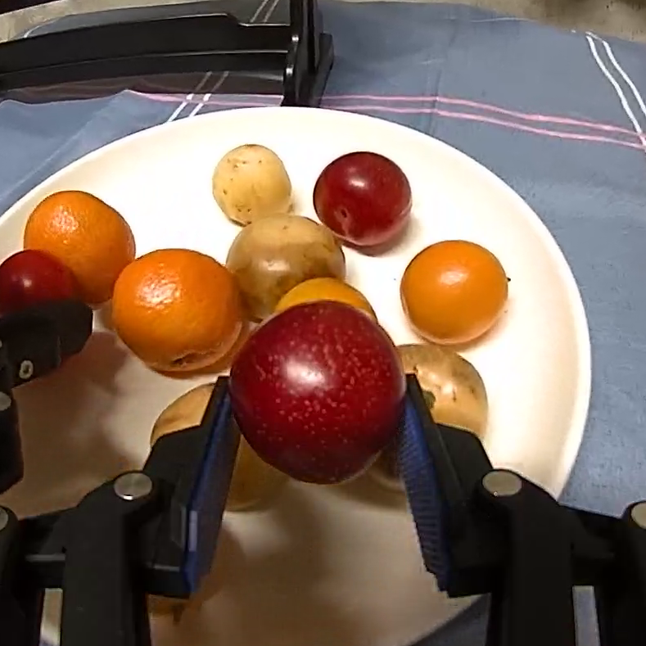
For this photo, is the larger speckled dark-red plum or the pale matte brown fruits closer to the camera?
The larger speckled dark-red plum is the nearer one.
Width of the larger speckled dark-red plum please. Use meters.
About 0.037 metres, judging by the image.
